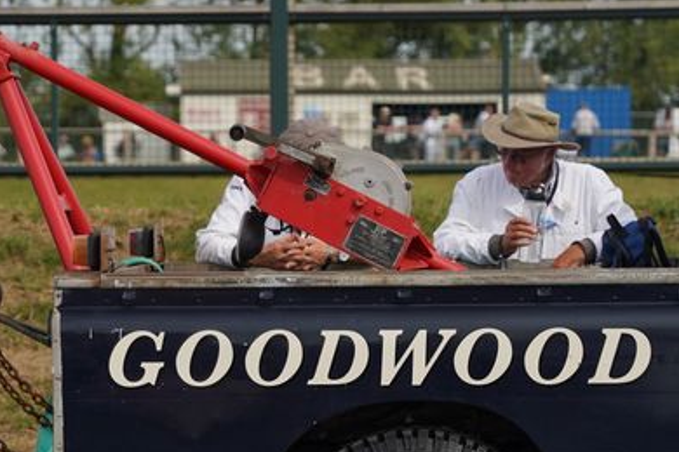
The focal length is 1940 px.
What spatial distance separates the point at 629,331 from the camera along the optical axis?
6.58 m

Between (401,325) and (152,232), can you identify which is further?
(152,232)

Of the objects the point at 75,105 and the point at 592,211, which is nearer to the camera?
the point at 592,211

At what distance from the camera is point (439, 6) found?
14775 millimetres

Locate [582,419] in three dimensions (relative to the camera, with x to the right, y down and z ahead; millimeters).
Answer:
(826, 660, 6610)

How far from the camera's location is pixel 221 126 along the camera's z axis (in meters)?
15.7

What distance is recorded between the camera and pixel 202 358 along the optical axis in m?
6.66

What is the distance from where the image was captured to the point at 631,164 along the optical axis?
14638mm

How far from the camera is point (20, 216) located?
46.1 feet

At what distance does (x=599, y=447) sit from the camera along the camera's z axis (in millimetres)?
6616

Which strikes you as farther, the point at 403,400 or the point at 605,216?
the point at 605,216

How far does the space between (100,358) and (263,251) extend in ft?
4.21

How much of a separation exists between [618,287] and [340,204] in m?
1.08

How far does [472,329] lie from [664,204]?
25.7 ft

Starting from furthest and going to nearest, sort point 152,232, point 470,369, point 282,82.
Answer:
point 282,82 > point 152,232 > point 470,369

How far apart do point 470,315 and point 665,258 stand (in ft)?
4.62

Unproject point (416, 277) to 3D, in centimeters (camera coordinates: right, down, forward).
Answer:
(26, 18, 664)

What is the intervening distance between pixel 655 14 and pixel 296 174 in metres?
7.74

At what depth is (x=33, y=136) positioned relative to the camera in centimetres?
742

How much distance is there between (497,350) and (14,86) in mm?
2201

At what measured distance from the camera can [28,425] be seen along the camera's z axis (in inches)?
440

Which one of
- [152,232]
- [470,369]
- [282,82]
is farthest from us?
[282,82]

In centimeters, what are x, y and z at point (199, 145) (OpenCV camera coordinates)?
(-52, -30, 720)
